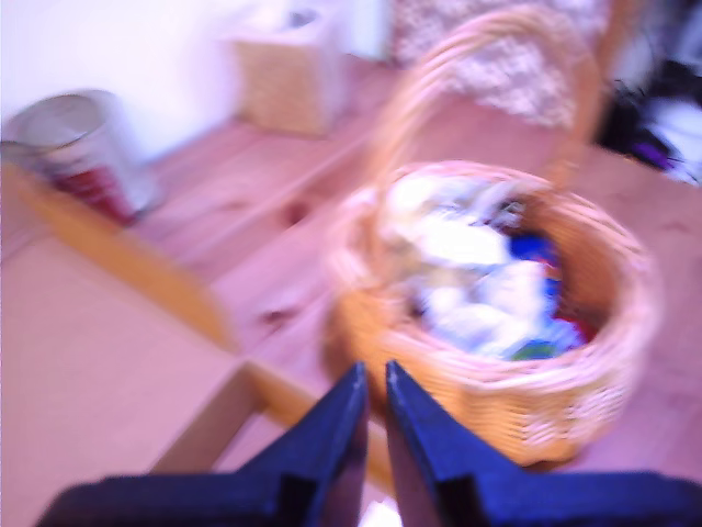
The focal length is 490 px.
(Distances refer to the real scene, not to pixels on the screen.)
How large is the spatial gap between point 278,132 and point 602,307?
1.578ft

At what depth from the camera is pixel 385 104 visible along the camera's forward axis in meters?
0.704

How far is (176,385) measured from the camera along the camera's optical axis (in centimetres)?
33.5

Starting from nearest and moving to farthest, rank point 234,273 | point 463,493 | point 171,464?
point 463,493
point 171,464
point 234,273

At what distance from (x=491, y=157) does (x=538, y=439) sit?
37.7cm

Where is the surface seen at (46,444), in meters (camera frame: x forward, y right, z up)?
(0.304, -0.190, -0.106)

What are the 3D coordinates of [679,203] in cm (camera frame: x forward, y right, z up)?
(52.2, 33.6, 6.9)

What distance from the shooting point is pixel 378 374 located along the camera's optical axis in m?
0.354

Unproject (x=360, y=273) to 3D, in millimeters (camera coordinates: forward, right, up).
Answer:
(331, 1, -3)

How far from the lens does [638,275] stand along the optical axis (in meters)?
0.308

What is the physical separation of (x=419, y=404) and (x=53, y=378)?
0.312 metres

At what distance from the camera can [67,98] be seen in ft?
1.760

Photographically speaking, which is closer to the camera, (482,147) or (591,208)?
(591,208)

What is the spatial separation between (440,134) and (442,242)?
34.6 centimetres

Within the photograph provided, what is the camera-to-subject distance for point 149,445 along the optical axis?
311 millimetres

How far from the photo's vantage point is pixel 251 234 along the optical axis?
0.543 metres

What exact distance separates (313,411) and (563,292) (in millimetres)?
353

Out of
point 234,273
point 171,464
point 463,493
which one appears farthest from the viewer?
point 234,273

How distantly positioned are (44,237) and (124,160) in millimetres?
162

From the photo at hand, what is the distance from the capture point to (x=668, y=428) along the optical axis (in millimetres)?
360

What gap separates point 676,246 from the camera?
18.94 inches

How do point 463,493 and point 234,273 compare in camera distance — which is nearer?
point 463,493
